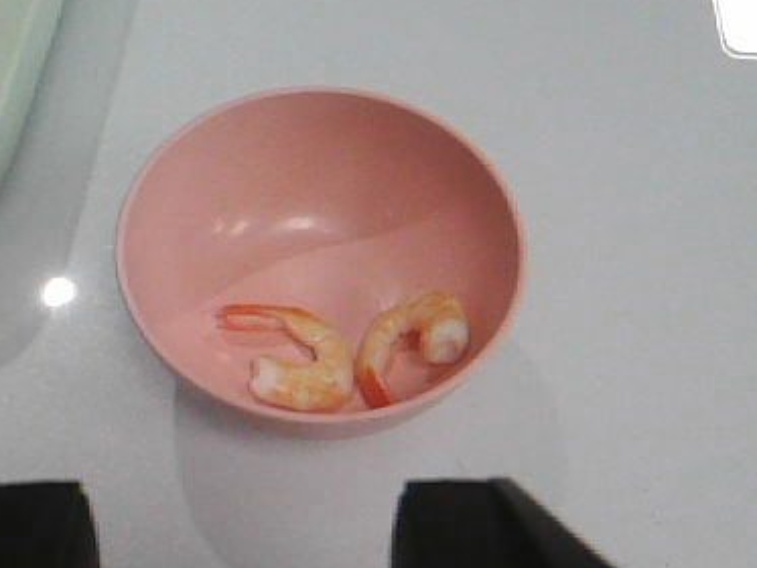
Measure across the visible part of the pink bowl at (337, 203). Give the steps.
Physical size ≈ 13.0 cm
Opposite edges: (130, 193), (509, 319)
Size in pixels = sqrt((509 - 130)^2 + (319 - 193)^2) = 399 px
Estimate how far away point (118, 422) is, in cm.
35.4
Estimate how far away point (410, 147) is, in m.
0.356
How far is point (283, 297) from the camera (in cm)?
36.9
